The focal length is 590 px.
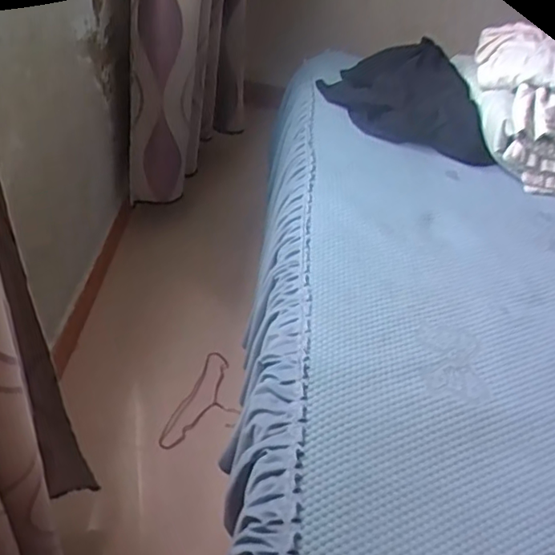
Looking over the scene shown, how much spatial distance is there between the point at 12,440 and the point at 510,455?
584 mm

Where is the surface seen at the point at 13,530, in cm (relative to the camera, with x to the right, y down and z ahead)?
(-32.2, 30.8, 71.8)

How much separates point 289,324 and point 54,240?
0.587 meters

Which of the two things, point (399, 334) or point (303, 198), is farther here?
point (303, 198)

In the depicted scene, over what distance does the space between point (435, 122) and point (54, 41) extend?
741mm

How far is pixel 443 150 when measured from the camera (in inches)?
47.86

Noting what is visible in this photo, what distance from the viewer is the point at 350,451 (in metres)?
0.722

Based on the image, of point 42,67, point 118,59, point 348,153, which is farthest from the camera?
point 118,59

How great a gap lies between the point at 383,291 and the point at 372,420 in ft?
0.772

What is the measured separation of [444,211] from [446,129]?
0.764 feet

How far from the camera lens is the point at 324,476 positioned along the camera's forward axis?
700 millimetres

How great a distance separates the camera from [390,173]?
114.9 cm

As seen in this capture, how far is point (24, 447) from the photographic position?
24.83 inches

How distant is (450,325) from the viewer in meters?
0.876

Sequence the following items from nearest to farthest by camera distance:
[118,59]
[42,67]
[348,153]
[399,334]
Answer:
[399,334] < [42,67] < [348,153] < [118,59]

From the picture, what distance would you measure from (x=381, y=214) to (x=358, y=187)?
80mm

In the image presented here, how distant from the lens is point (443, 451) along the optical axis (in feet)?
2.417

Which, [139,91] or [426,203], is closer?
[426,203]

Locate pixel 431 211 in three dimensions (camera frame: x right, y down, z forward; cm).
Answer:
(27.8, -11.9, 106.2)

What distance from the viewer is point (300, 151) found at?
1222 mm

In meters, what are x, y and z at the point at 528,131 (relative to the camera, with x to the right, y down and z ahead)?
(0.484, -0.280, 1.135)

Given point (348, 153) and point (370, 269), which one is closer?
point (370, 269)

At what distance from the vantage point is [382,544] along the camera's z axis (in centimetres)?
65.1
